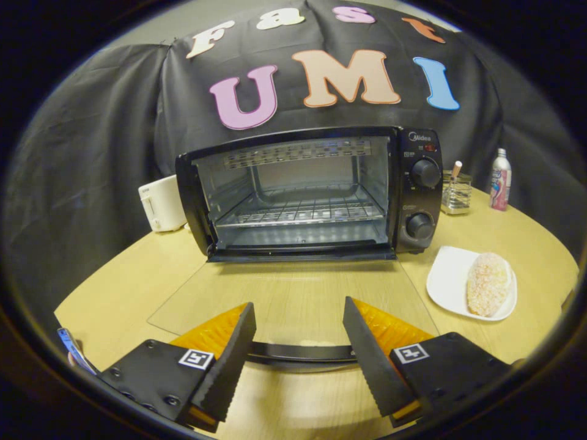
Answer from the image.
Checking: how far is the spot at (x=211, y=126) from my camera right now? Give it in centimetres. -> 68
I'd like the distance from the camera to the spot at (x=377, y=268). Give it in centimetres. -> 24
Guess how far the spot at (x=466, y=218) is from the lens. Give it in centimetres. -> 33
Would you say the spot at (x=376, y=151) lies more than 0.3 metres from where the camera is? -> nope
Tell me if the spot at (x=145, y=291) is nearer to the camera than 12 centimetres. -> nope
